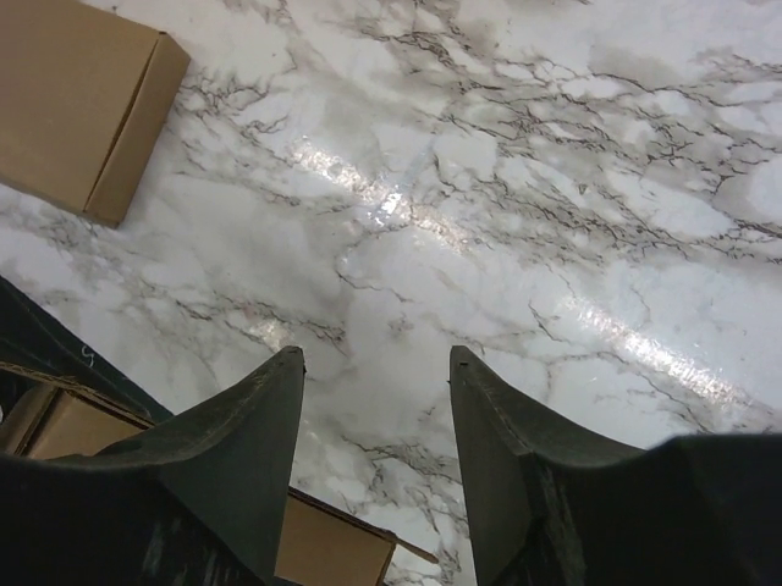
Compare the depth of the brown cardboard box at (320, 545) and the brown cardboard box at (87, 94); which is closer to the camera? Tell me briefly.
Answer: The brown cardboard box at (320, 545), by the look of it.
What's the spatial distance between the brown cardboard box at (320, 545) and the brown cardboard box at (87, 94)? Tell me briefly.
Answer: roughly 32.9 centimetres
